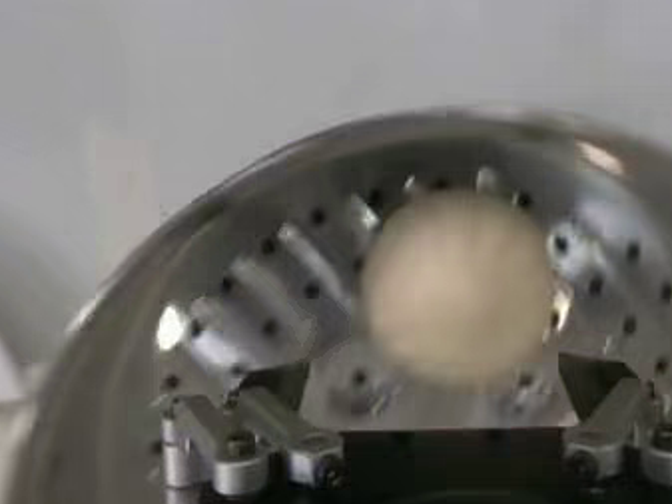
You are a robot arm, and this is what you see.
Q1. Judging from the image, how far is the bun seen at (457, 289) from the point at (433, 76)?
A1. ~9 inches

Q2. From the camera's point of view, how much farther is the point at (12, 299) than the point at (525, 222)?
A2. ~7 inches

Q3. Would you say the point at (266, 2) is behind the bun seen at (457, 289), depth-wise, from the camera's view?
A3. yes

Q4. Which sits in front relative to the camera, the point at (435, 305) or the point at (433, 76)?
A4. the point at (435, 305)

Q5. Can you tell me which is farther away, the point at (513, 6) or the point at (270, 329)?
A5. the point at (513, 6)

